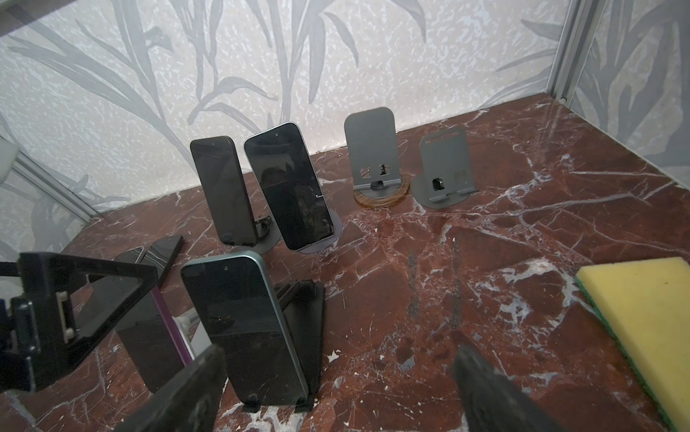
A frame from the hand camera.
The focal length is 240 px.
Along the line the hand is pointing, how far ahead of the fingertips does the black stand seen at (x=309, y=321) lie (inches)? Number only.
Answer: 5.6
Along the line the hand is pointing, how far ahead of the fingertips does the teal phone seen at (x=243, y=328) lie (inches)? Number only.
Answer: 3.1
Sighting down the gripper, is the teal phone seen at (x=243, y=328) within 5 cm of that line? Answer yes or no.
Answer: No
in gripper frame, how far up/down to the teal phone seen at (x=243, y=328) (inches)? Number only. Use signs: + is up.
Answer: -3.1
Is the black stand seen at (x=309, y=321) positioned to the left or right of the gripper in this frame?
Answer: left
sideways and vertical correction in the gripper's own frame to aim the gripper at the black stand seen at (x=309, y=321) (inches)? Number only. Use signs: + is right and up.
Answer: (-1.1, -5.6)
